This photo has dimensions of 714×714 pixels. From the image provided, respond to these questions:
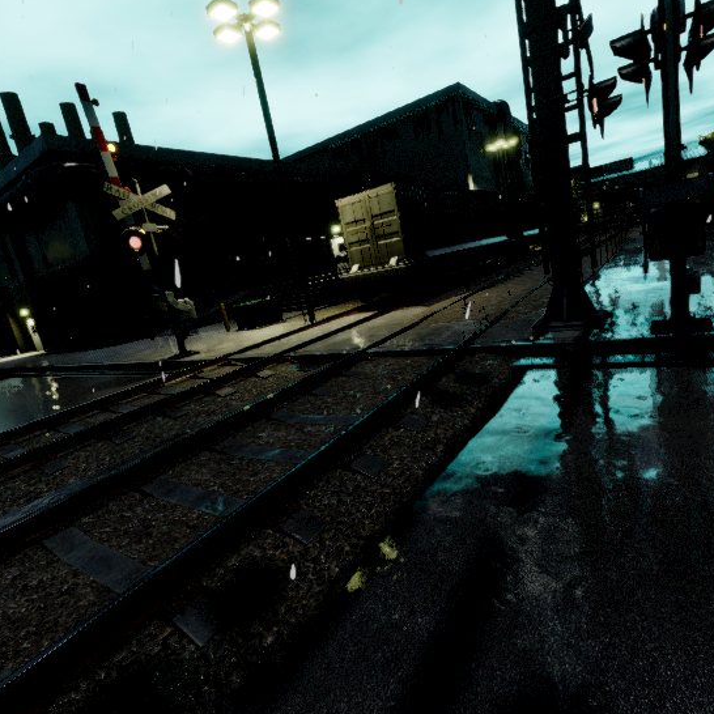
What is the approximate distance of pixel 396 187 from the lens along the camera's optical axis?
13953 mm

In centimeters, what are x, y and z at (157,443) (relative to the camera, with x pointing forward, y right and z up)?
(629, -293, -127)

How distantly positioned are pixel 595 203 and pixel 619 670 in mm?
83218

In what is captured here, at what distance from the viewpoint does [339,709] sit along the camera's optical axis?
1989mm

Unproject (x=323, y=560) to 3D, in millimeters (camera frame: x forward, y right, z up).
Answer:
(2958, -229, -1416)

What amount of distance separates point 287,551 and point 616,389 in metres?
4.09

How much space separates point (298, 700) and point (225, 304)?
999 inches

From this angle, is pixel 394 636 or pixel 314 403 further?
pixel 314 403

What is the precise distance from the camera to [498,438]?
4.23 m

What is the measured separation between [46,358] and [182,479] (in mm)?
23856

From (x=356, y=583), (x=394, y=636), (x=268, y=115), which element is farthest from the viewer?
(x=268, y=115)

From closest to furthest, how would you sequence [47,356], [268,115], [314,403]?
[314,403] < [268,115] < [47,356]

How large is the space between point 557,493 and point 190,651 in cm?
266

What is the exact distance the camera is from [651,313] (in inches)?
269

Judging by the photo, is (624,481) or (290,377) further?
(290,377)

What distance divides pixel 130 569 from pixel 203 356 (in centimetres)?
964

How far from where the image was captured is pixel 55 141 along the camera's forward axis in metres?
20.8

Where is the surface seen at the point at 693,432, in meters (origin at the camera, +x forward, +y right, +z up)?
(3.60, 2.97, -0.66)

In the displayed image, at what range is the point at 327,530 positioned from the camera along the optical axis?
3.24 meters

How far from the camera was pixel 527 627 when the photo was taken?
7.13ft

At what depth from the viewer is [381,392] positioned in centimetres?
609

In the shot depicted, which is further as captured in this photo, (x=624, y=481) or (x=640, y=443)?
(x=640, y=443)

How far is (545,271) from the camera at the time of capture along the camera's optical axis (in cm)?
759
